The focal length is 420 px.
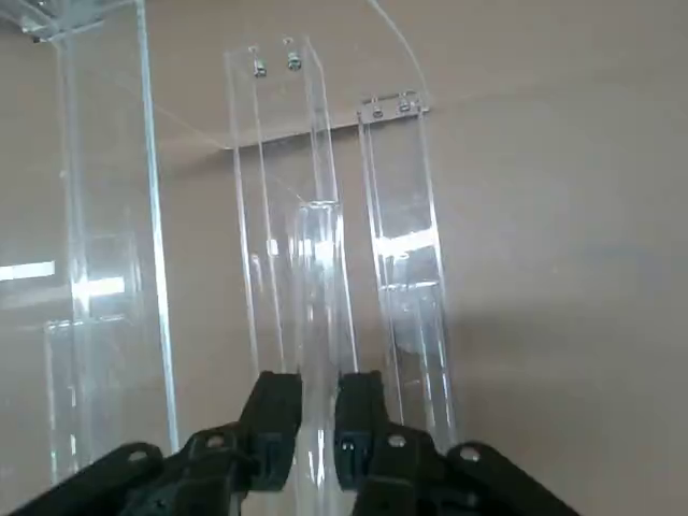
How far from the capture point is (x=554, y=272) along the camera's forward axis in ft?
0.89

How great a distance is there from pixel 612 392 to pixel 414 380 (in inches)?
4.91

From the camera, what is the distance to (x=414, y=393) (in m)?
0.29

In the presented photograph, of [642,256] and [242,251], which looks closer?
[642,256]

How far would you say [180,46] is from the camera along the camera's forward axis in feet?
1.11

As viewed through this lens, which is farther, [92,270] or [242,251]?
[92,270]

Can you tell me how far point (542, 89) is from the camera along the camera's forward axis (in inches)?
10.93

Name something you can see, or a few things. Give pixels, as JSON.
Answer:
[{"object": "thermometer", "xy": [319, 313]}]

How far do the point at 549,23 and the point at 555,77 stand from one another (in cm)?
3.8

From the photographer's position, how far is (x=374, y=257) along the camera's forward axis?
29.8 centimetres

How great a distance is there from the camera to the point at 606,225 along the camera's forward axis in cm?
26.6

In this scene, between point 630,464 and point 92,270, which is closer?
point 630,464

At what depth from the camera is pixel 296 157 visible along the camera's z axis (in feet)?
1.02

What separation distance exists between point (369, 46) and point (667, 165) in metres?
0.21

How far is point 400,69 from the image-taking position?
29.8 centimetres

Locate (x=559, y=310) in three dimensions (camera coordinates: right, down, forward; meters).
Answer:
(0.139, 0.031, 0.271)

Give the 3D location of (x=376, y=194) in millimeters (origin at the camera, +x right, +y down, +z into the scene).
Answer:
(21, -49, 299)

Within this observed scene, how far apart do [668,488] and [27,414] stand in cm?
48.3
